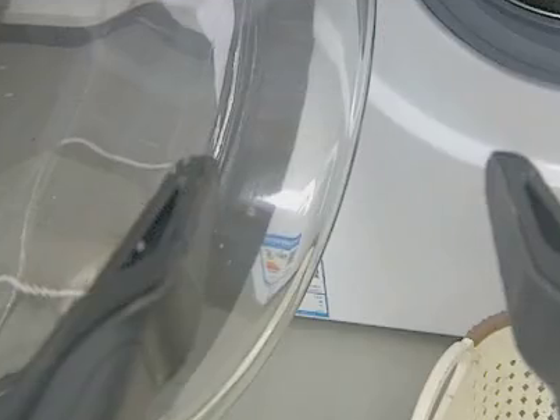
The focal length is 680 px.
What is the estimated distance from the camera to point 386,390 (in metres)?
0.674

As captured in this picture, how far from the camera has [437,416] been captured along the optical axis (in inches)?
19.50

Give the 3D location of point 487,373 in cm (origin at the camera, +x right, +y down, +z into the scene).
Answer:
(16.7, 13.3, 55.2)

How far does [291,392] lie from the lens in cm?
68.7

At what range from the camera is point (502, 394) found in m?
0.575

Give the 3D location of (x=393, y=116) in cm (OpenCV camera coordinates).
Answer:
(8.7, -7.2, 51.6)

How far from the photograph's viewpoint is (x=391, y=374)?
687 mm

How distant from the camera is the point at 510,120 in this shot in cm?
50.4

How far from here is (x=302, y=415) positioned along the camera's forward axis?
67.0cm

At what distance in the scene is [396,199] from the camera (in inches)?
22.49

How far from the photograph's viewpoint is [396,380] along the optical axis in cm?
68.1

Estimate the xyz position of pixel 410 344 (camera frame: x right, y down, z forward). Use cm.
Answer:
(13.4, 13.8, 70.7)
